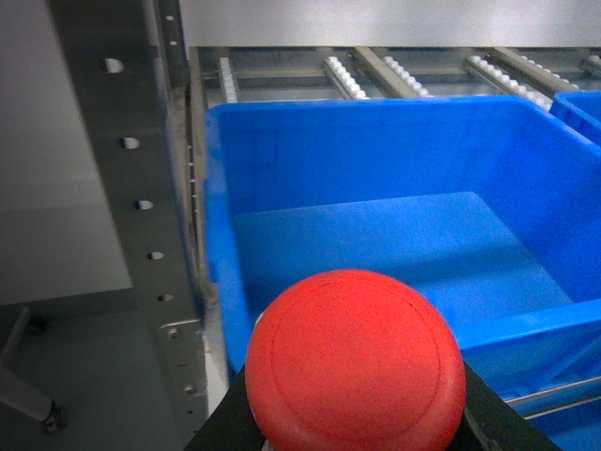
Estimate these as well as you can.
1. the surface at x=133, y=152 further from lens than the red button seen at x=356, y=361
Yes.
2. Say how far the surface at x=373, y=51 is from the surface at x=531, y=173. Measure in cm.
About 68.5 centimeters.
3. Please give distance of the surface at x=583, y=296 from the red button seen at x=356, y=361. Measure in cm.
About 51.5 centimeters.
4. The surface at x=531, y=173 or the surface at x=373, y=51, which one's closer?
The surface at x=531, y=173.
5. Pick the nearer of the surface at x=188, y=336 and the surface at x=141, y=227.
The surface at x=141, y=227.
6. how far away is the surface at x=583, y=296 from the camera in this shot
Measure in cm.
About 46.2 centimeters.
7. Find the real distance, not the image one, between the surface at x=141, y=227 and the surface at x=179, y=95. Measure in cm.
About 62.2 centimeters.
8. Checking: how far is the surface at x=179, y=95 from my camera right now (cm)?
About 81.6 centimeters.
